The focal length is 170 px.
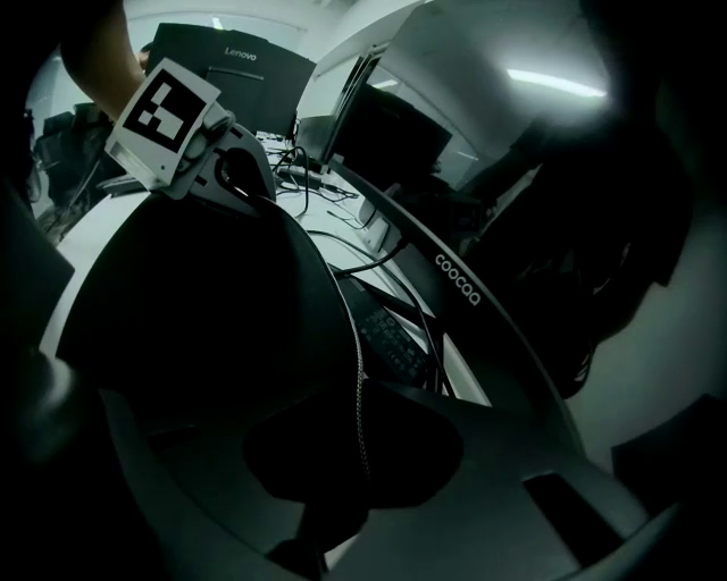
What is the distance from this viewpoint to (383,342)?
0.503ft

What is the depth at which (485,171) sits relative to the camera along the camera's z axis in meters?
0.09

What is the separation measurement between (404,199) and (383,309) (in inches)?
4.37

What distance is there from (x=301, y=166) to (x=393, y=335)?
0.65 metres

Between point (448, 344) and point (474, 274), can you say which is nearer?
point (474, 274)

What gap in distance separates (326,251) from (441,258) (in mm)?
191

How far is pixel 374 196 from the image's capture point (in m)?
0.18

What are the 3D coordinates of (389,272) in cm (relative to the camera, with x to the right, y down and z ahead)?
(4.5, -3.6, 27.9)

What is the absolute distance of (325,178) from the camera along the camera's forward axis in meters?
0.51

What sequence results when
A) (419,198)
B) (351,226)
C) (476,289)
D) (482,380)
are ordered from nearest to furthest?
(476,289), (419,198), (482,380), (351,226)

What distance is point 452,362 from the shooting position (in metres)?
0.19

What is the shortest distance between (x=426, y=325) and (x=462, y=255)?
10.6 cm

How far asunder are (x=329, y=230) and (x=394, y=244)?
0.414 feet

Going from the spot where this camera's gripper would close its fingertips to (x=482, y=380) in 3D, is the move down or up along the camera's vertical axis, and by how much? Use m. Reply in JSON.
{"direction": "down", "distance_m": 0.053}

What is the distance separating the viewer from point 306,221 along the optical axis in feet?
1.00

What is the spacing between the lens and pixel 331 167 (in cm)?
26.9

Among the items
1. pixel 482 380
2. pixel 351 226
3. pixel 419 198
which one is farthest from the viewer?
pixel 351 226

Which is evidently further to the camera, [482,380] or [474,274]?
[482,380]

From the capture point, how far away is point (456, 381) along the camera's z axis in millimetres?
175

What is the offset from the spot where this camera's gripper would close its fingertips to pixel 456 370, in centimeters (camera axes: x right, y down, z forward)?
(12.3, 4.1, 7.9)

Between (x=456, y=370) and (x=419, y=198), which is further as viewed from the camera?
(x=456, y=370)

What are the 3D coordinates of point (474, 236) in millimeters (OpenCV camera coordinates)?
(74, -38, 98)

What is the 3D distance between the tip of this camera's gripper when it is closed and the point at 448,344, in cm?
15.6

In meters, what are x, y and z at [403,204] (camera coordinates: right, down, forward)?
(0.039, -0.083, 0.146)

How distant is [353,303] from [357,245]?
0.17 metres

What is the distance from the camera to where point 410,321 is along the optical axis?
20.2cm
